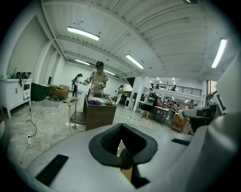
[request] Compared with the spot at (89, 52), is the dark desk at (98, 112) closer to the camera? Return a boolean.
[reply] true
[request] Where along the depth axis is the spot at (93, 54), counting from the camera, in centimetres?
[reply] 280.8
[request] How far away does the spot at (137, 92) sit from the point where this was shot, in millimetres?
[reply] 3905
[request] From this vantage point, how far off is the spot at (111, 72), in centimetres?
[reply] 463.5
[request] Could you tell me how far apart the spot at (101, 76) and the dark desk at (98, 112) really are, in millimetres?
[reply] 1004
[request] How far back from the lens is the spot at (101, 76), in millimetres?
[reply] 1405
